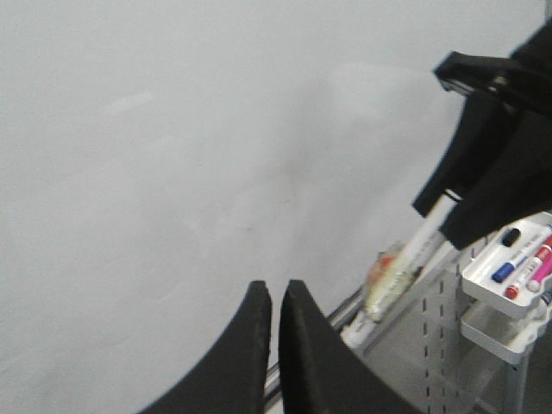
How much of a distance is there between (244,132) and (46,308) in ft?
0.476

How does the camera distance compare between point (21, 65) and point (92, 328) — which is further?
point (92, 328)

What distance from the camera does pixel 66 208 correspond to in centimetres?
21.0

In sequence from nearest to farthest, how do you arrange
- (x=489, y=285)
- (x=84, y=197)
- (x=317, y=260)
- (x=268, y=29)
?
(x=84, y=197)
(x=268, y=29)
(x=317, y=260)
(x=489, y=285)

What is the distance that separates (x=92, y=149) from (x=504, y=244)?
60.4cm

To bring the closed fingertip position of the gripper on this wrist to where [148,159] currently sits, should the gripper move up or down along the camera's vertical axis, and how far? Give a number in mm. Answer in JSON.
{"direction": "up", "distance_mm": 49}

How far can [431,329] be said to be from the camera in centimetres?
56.4

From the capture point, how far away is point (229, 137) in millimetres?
262

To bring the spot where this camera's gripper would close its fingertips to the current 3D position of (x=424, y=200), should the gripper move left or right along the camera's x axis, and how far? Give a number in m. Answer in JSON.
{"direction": "right", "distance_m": 0.080}

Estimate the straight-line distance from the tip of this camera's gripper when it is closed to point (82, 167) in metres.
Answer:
0.140

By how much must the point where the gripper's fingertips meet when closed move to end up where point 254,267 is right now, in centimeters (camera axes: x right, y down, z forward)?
(-1.5, 2.3, 18.8)

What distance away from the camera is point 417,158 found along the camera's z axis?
41.2cm

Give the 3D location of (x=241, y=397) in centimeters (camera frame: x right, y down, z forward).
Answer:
(-0.5, 3.1, 6.4)

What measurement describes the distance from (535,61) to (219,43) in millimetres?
164

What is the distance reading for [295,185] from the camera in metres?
0.310

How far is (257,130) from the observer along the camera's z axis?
0.274 m

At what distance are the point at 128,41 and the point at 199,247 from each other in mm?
126

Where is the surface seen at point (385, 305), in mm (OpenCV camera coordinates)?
(61, 65, 240)

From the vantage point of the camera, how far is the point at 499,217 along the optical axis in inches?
8.50

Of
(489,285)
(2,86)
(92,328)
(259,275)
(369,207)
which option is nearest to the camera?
(2,86)

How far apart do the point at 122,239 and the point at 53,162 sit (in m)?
0.055

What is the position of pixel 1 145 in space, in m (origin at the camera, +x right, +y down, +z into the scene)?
(-0.119, -0.019, 0.186)

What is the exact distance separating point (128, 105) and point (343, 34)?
165 millimetres

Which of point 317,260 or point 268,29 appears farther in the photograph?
point 317,260

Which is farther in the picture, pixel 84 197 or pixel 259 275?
pixel 259 275

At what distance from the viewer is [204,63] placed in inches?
9.39

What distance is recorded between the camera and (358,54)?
12.56 inches
